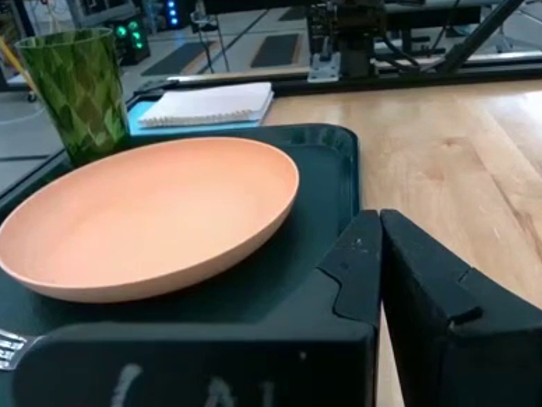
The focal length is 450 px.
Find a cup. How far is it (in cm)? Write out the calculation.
Location: (71, 56)
Edge pixels: (45, 105), (119, 77)
Size in the image = sqrt((119 - 45)^2 + (105 - 77)^2) = 79 px
Real size: about 7.7 cm
Distance from the camera = focal length * real size / size in the image = 450 * 7.7 / 79 = 43.9 cm
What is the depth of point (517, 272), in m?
0.324
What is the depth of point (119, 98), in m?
0.499
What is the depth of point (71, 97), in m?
0.458
